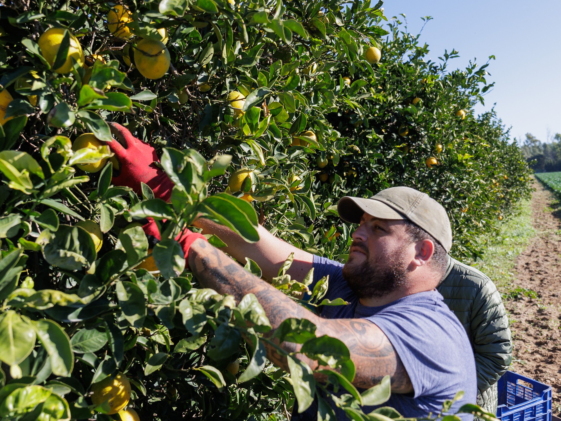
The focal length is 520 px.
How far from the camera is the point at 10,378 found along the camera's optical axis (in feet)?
3.04

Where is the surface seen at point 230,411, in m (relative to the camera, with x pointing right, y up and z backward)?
(-0.16, -0.64, -1.68)

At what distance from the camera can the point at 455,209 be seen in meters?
6.73

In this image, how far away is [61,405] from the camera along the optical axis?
2.75ft

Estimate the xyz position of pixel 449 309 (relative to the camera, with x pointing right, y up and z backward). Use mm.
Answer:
(690, -401, -2111)

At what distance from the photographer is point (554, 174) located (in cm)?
6748

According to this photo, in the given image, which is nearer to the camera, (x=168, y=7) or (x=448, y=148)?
(x=168, y=7)

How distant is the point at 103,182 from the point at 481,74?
6.82m

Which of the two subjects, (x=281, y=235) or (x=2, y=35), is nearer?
(x=2, y=35)

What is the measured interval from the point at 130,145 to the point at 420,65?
520cm

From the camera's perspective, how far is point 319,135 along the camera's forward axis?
242 cm

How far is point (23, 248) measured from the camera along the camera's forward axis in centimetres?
92

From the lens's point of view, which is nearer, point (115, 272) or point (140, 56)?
point (115, 272)

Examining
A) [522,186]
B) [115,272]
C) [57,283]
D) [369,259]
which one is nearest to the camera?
[115,272]

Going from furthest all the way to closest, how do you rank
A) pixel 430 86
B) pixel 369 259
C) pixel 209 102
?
pixel 430 86
pixel 369 259
pixel 209 102

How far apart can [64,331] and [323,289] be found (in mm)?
661

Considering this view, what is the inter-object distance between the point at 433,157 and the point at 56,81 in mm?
5102

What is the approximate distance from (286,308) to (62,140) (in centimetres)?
62

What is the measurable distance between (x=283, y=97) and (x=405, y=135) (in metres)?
4.02

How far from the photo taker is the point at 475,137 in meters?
8.88

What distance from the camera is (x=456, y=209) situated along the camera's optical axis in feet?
22.1

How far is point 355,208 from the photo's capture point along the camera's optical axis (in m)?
2.34

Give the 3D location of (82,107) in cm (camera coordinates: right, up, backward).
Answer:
(-40, 21, -104)
